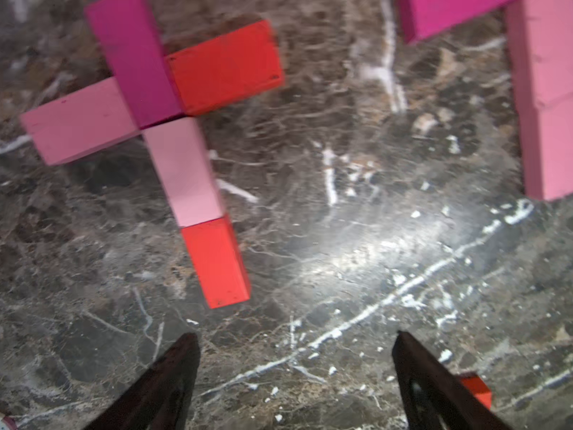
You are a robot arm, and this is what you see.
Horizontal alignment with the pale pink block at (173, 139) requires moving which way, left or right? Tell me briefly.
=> It's left for the pale pink block at (173, 139).
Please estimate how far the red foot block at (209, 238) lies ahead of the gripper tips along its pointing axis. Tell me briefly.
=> Approximately 0.073 m.
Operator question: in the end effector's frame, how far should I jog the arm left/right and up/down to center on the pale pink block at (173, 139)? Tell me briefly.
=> Move 0.074 m left and 0.057 m up.
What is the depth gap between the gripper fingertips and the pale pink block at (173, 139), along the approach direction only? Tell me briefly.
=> 0.086 m.
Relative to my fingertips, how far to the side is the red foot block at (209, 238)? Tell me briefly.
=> 0.057 m left.
